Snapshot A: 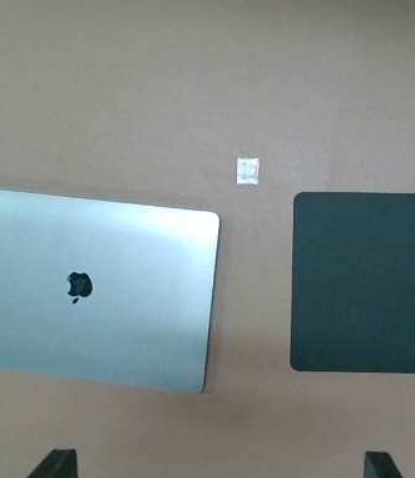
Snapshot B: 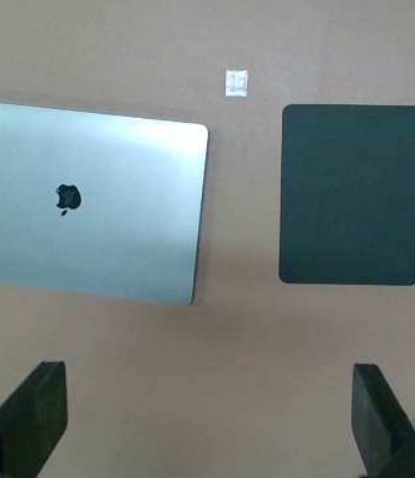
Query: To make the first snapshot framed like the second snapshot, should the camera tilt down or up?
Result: down
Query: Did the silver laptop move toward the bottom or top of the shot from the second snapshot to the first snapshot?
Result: bottom
